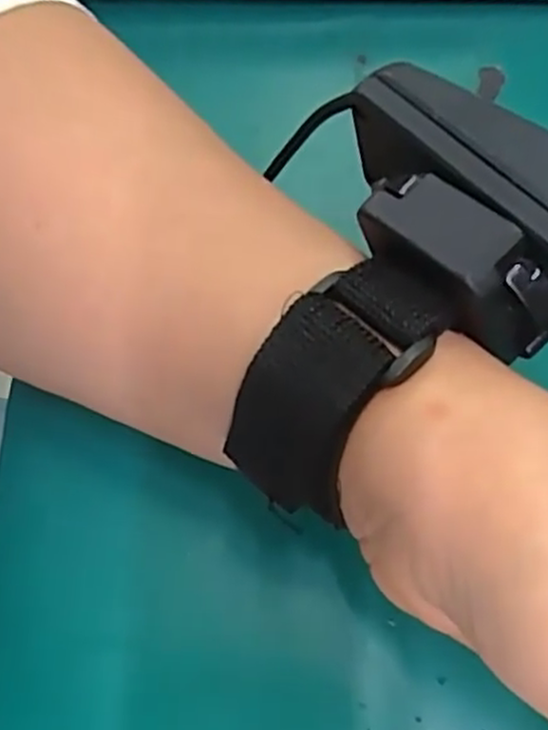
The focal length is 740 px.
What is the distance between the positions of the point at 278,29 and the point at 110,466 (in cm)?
17.7

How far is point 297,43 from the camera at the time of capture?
0.969 feet

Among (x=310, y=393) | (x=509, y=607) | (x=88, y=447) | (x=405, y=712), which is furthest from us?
(x=88, y=447)

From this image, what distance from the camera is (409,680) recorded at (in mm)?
185

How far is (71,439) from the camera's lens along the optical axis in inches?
8.62

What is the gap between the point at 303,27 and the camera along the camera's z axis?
0.291 metres

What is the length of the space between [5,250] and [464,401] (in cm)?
11.1

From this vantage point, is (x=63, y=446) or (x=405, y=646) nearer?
(x=405, y=646)

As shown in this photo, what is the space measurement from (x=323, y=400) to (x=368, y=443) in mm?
12

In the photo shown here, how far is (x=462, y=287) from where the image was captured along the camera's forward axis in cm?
13.3

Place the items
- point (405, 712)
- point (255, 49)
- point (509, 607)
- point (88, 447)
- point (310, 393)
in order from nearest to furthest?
point (509, 607) < point (310, 393) < point (405, 712) < point (88, 447) < point (255, 49)

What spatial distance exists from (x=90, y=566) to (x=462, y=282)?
16.8 centimetres

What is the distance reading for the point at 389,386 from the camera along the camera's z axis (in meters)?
0.138

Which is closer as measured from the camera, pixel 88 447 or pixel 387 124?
pixel 387 124

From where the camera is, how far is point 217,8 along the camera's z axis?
0.945 feet

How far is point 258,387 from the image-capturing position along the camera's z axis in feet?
0.481

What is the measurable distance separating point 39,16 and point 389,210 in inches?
4.56

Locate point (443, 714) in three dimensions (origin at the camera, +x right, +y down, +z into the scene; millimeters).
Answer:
(44, 92, 182)

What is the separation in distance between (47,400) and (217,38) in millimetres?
162

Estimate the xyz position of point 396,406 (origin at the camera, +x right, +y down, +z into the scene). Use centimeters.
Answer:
(2.3, 0.8, 13.6)

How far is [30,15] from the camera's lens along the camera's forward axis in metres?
0.202

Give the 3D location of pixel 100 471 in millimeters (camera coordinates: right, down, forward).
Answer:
(-53, 33, 222)

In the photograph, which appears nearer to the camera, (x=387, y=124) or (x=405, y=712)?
(x=387, y=124)
